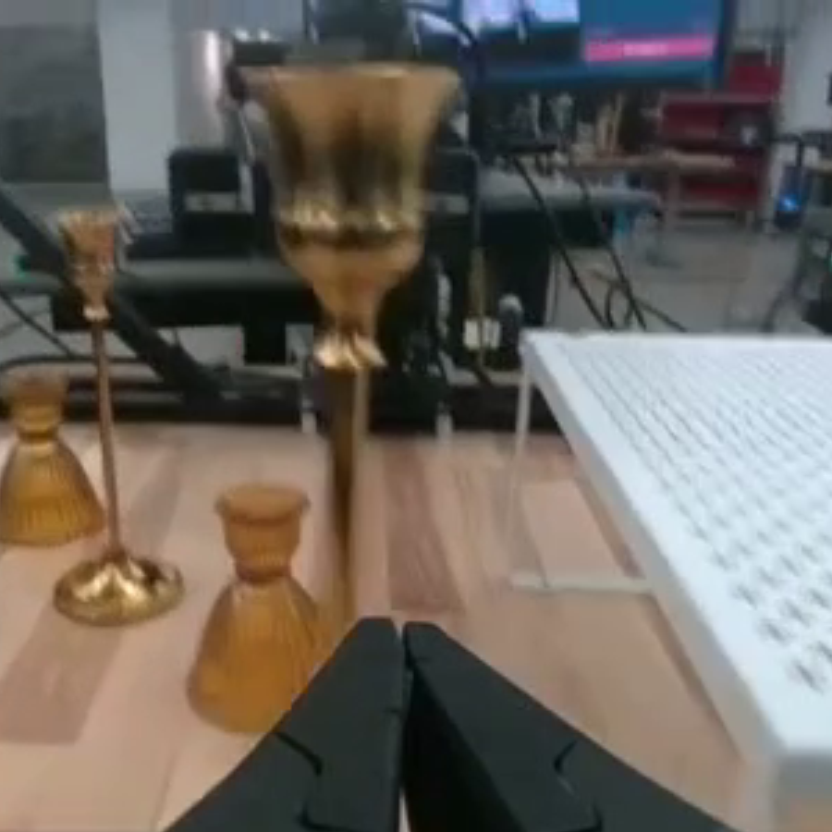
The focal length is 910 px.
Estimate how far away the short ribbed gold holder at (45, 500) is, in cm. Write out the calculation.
Actual size ≈ 9.9 cm
Edge pixels: (45, 544), (57, 375)
Size in the image = sqrt((57 - 45)^2 + (544 - 375)^2) = 169 px
Distance from the camera = focal length * actual size / size in the image = 910 * 9.9 / 169 = 53.3 cm
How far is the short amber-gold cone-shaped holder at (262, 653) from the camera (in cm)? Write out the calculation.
Actual size ≈ 10.1 cm
Edge pixels: (248, 730), (286, 489)
Size in the image = sqrt((286 - 248)^2 + (730 - 489)^2) = 244 px
Distance from the camera = focal length * actual size / size in the image = 910 * 10.1 / 244 = 37.7 cm
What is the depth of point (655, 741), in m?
0.370
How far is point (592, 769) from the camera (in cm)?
6.8
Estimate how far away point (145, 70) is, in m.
4.323
